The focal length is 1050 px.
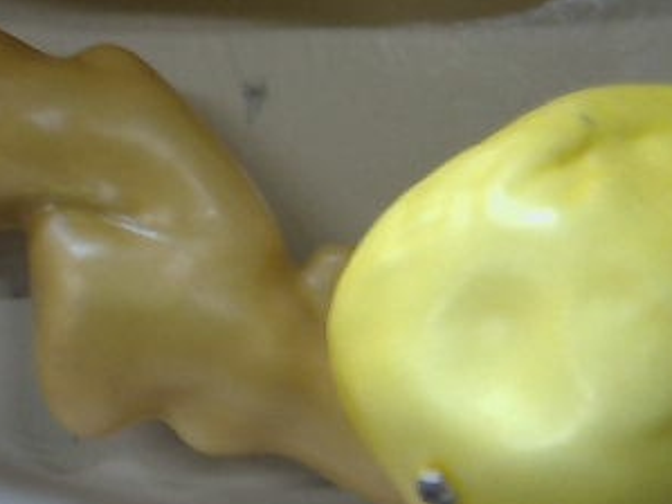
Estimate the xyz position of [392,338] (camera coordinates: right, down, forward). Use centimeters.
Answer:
(0.7, 1.1, 13.5)

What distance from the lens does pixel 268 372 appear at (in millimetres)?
164

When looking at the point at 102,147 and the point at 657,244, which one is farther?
the point at 102,147

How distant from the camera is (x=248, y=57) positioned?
20.0cm

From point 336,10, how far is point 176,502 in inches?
3.81

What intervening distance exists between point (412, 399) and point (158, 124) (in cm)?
6.4

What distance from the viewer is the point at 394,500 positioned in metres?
0.171

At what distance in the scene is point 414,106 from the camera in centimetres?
20.1

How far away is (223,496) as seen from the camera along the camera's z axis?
19.1 centimetres

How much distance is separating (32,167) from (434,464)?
0.079m

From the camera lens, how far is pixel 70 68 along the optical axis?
6.64 inches

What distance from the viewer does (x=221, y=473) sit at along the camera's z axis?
7.57 inches

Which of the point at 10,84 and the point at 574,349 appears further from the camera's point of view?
the point at 10,84

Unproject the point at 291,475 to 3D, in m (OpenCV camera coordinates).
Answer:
(-0.008, 0.041, 0.192)

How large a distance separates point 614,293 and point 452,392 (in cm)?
2.2

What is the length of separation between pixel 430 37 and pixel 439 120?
0.016 m

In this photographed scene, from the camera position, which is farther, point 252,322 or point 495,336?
point 252,322

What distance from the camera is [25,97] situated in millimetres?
165

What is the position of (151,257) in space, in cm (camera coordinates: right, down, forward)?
(-2.9, 0.1, 16.3)

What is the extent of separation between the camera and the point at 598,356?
12.7cm

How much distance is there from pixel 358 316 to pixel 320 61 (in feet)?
0.249
